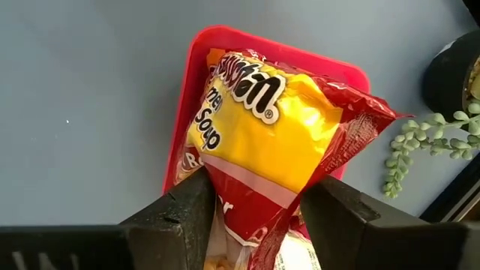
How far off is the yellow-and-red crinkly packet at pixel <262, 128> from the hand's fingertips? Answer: It's 0.040 meters.
